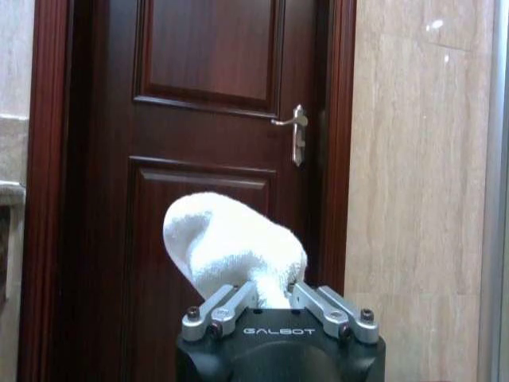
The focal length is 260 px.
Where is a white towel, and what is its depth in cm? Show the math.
Location: (219, 242)
Edge pixels: (165, 220), (288, 284)
Span in pixels = sqrt((288 - 165)^2 + (284 - 220)^2) = 139 px
True span: about 10.6 cm
Distance from the camera = focal length * true span / span in pixels = 260 * 10.6 / 139 = 19.8 cm
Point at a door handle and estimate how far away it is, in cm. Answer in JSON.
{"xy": [299, 121], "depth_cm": 81.7}
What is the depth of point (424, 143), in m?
0.800
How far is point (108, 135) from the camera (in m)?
0.737
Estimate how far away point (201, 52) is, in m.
0.784
